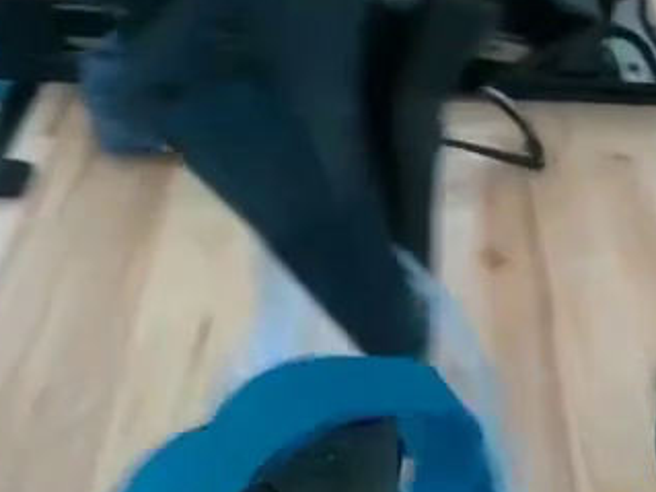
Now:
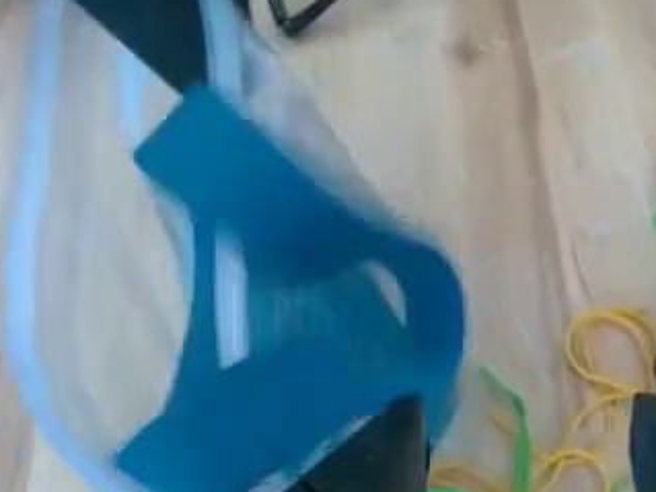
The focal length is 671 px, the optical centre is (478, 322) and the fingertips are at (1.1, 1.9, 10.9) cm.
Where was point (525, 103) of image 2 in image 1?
[542, 308]
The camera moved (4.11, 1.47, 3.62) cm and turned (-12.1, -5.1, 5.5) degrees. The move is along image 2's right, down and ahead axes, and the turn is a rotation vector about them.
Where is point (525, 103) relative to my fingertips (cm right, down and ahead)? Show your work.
Match in image 1: (542, 308)
Lens distortion: small
Without the rotation = (542, 308) rotated by (12.1, 5.1, -5.5) degrees = (597, 153)
Disparity in x = 597 - 525 = 72 px
Pixels from centre = 597 - 478 = 119 px
Depth = (focal length * move right - pixels from centre * move ahead) / disparity = (671 * 4.11 - 119 * 3.62) / 72 = (2757.81 - 430.78) / 72 = 2327.03 / 72 = 32.3 cm
Right of the camera = (x - centre x) * depth / focal length = (525 - 478) * 32.3 / 671 = 2.3 cm
Down from the camera = (y - centre y) * depth / focal length = (103 - 322) * 32.3 / 671 = -10.5 cm
From the fingertips = (right, down, depth) - fingertips = (2.3, -10.5, 32.3) - (1.1, 1.9, 10.9) = (1.2, -12.4, 21.4) cm
If I closed now, would that point be between the fingertips? no
